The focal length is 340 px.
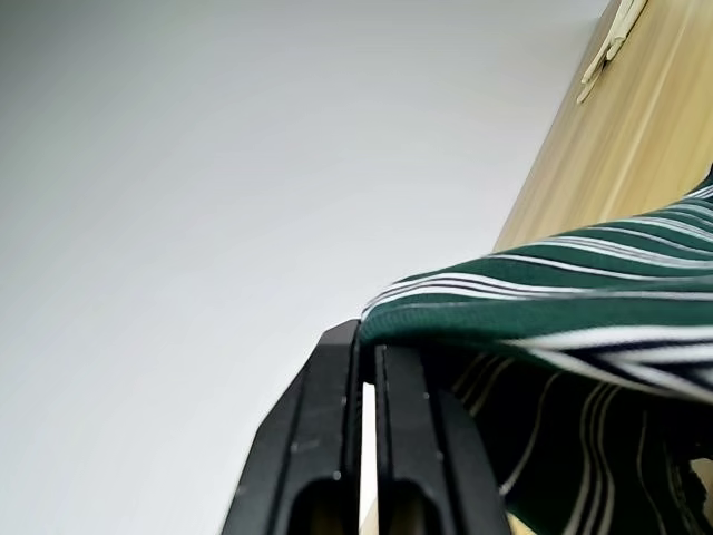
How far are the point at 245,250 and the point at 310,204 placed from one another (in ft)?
0.540

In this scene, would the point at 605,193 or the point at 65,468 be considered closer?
the point at 605,193

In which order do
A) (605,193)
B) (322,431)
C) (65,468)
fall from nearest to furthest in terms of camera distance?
(322,431)
(605,193)
(65,468)

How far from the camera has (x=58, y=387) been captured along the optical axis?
655 mm

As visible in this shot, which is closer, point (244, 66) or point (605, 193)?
point (605, 193)

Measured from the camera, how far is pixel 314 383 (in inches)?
2.61

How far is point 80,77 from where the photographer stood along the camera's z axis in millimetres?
756

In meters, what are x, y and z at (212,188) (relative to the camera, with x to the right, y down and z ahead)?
(-0.312, -0.213, 0.716)

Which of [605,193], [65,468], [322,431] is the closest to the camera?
[322,431]

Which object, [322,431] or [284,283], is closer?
[322,431]

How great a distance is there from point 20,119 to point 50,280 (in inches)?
15.46

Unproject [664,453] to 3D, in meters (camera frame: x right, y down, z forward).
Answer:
(0.119, 0.064, 0.130)

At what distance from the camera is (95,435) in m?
0.645

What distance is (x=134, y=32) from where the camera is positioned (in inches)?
30.12

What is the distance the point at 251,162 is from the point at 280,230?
0.537 ft

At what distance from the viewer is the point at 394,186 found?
71.3 centimetres

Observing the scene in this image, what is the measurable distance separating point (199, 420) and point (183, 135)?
1.960ft

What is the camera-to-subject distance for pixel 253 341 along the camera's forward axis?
0.674 metres

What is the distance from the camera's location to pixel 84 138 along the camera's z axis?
73.6 centimetres

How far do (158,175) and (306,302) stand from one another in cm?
42.1

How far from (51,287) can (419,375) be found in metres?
0.889

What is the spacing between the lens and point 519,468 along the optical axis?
109mm

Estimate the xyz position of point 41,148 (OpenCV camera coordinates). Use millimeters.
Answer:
(-699, -309, 733)
